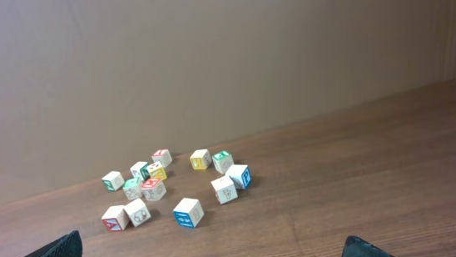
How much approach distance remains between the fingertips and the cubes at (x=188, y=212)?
24.1 centimetres

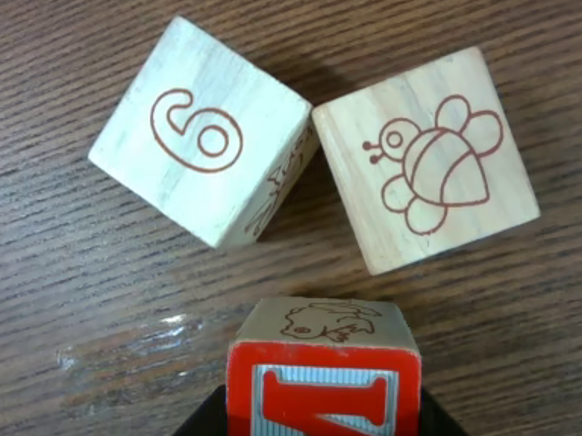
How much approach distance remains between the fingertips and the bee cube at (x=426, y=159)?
0.7 centimetres

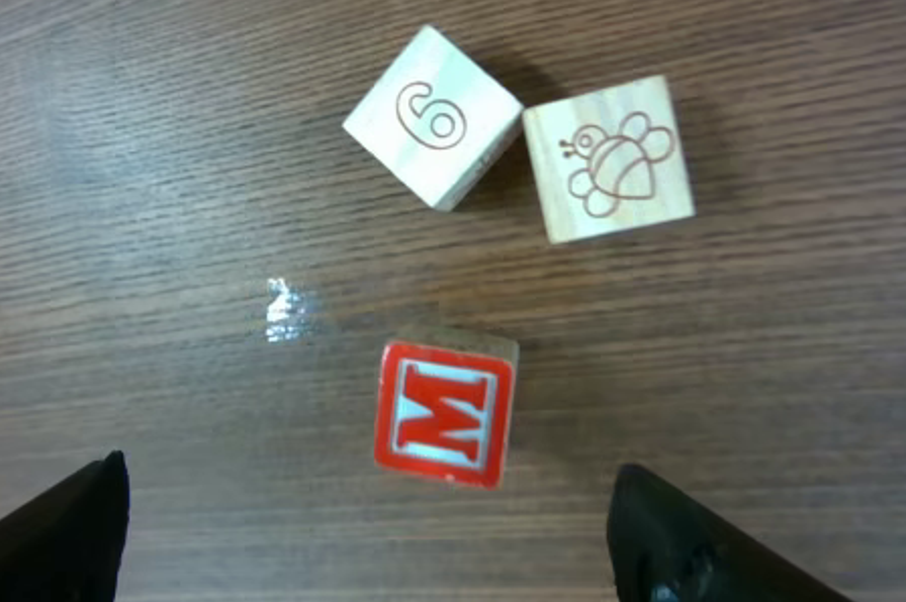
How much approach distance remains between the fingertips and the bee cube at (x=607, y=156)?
6.3 centimetres

